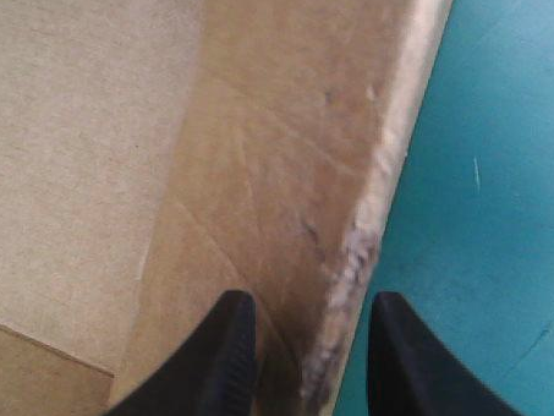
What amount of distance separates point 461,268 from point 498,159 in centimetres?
3.7

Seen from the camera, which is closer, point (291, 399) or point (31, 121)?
point (291, 399)

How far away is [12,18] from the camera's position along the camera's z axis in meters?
0.223

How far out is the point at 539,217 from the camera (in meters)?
0.183

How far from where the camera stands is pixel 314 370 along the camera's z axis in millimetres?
116

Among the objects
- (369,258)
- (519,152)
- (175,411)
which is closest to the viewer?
(175,411)

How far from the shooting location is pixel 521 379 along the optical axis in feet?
0.636

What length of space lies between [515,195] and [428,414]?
12.3cm

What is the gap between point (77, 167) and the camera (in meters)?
0.225

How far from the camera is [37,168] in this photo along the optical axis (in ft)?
0.755

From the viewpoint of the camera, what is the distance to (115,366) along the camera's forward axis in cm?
23.3

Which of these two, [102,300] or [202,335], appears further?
[102,300]

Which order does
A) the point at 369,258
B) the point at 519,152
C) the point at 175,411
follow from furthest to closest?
1. the point at 519,152
2. the point at 369,258
3. the point at 175,411

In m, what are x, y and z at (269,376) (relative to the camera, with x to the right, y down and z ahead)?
(-0.001, 0.035, 0.128)

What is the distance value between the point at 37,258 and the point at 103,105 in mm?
66

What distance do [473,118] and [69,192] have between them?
0.479ft

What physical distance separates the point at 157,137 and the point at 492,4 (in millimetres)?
118

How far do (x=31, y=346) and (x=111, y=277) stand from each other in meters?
0.044

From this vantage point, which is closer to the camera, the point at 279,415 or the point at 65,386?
the point at 279,415

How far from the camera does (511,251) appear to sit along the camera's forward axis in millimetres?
188

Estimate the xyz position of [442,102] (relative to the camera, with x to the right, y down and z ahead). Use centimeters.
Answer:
(5.2, -3.3, 18.7)

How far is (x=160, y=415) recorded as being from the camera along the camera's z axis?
7.8 centimetres

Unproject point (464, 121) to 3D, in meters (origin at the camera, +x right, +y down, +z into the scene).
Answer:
(0.058, -0.027, 0.186)
